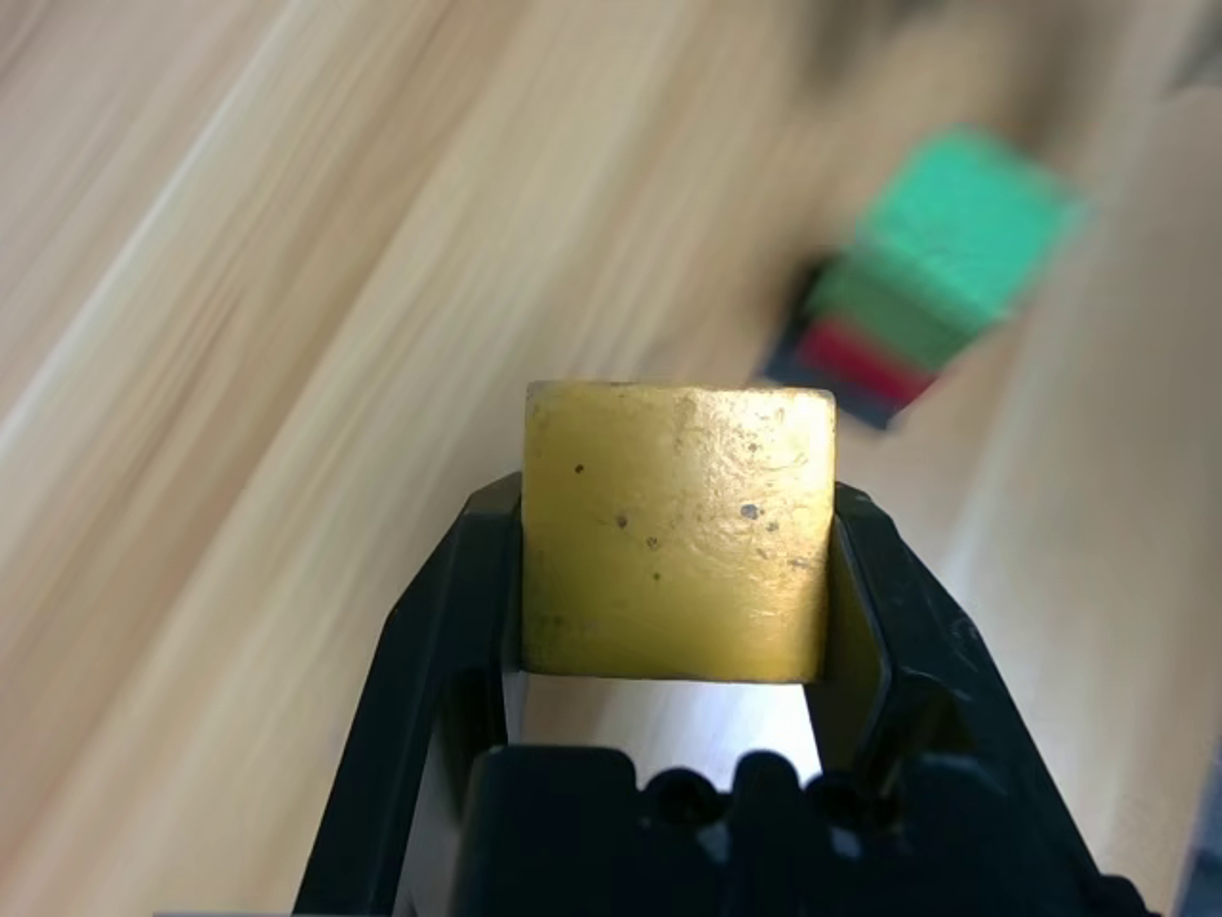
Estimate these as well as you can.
The width across the matte yellow cube works out to 4.0 cm.
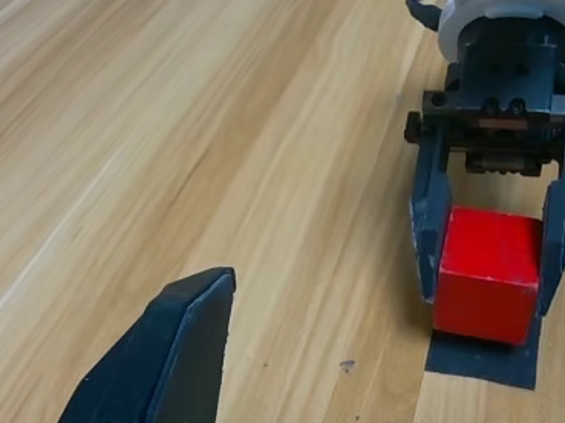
The width across the red block works out to 3.9 cm.
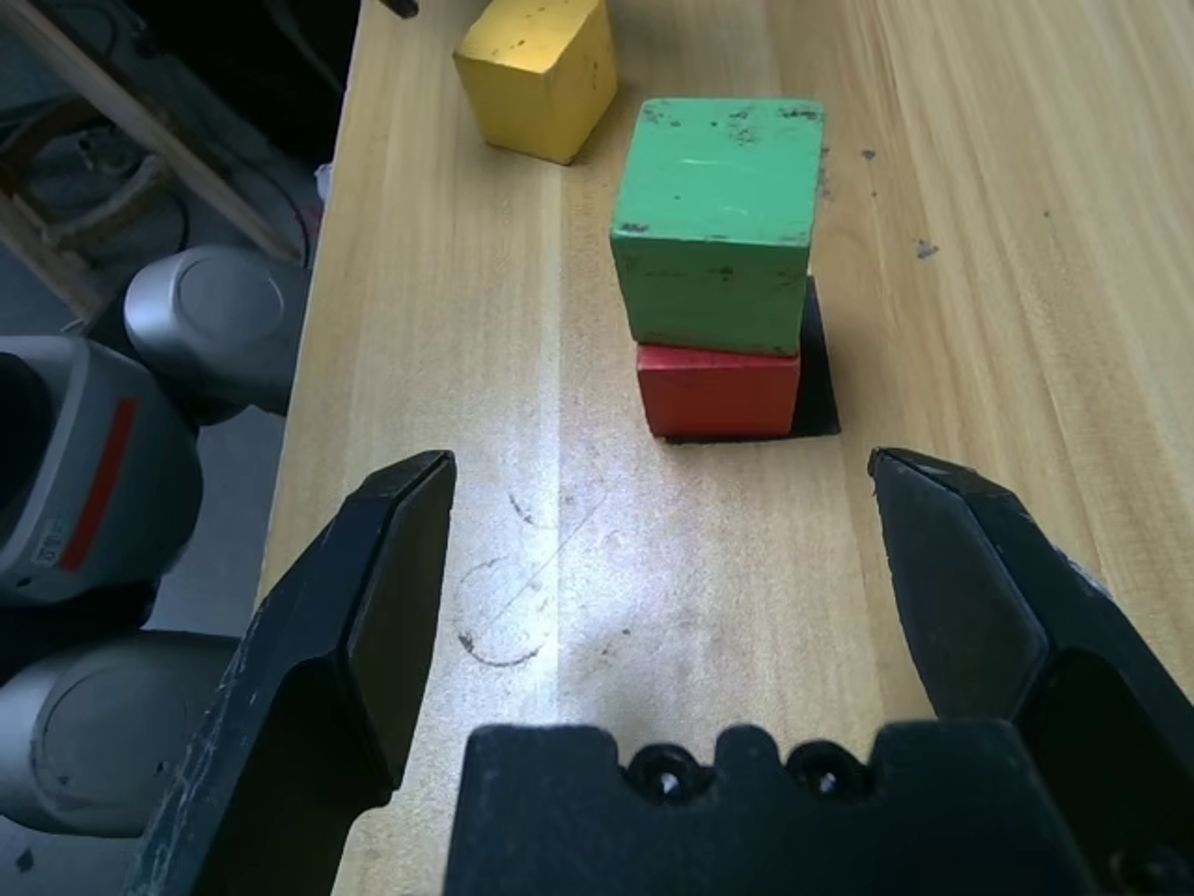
The width across the green block at x=711, y=238 works out to 3.8 cm.
